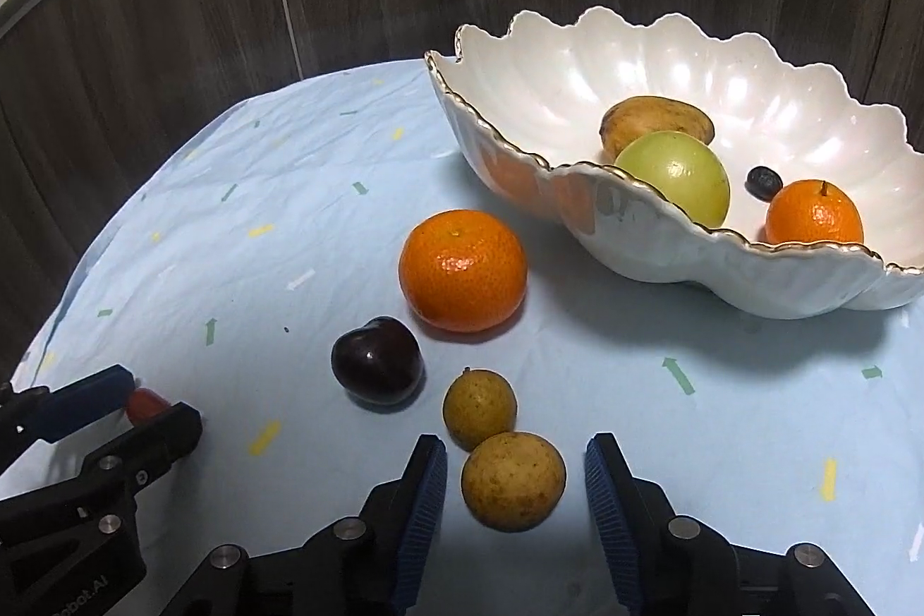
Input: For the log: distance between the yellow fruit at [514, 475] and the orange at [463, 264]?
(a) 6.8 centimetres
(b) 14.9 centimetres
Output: a
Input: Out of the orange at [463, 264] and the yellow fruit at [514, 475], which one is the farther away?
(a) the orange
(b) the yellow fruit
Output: a
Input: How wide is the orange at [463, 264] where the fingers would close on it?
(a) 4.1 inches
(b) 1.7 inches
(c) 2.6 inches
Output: b
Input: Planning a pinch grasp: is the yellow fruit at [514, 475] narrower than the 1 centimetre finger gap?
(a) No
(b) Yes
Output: a
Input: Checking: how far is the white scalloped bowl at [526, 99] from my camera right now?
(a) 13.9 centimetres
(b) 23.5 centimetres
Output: b
